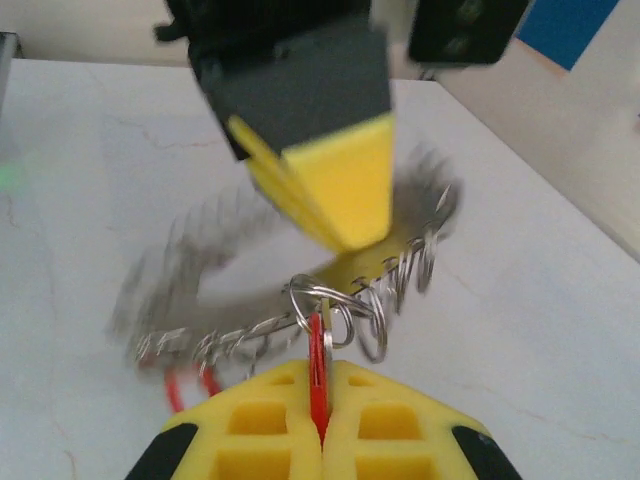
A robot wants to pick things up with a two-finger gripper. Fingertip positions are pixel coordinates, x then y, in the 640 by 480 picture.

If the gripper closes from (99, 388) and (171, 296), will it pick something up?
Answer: No

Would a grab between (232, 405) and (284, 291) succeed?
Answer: Yes

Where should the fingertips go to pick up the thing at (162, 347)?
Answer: [[146, 395], [231, 288]]

